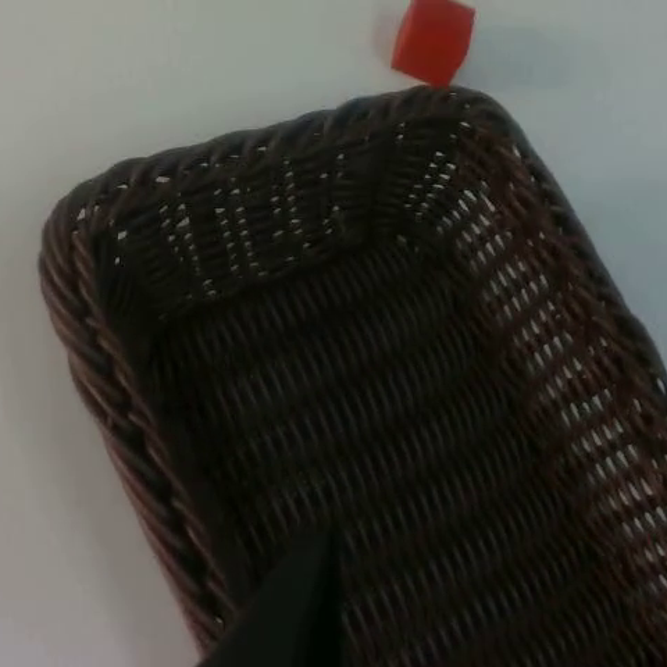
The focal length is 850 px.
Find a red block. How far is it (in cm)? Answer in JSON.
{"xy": [432, 39], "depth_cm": 39.7}
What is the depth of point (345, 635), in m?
0.311
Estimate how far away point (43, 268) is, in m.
0.263
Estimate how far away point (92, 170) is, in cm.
34.7
